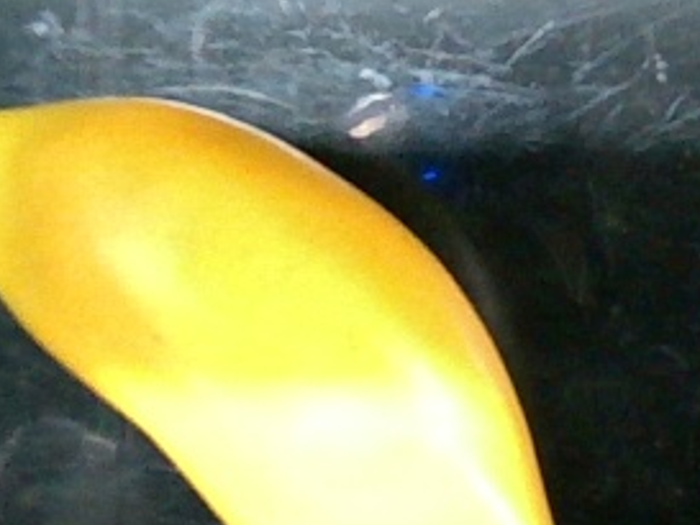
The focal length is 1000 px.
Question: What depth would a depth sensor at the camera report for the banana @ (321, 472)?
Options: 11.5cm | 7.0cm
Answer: 11.5cm

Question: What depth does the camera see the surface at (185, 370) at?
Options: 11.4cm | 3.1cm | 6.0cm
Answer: 11.4cm

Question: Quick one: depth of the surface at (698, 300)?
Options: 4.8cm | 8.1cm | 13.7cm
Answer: 13.7cm

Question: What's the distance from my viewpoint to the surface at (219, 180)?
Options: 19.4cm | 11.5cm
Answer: 11.5cm

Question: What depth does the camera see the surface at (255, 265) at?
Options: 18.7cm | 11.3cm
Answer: 11.3cm

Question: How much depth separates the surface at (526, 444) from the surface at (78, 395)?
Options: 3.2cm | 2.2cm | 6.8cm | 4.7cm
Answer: 3.2cm

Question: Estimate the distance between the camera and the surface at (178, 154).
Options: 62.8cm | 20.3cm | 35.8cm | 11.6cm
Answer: 11.6cm

